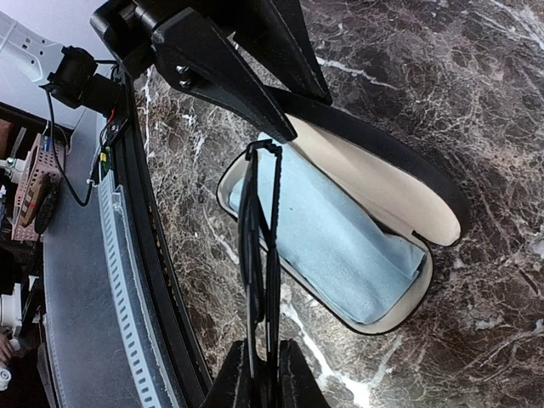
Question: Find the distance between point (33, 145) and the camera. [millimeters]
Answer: About 666mm from the camera.

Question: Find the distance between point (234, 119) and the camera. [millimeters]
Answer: About 261mm from the camera.

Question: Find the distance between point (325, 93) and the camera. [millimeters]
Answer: About 134mm from the camera.

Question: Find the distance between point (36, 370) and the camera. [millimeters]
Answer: About 610mm from the camera.

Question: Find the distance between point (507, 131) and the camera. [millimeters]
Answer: About 126mm from the camera.

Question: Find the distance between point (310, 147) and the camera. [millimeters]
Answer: About 157mm from the camera.

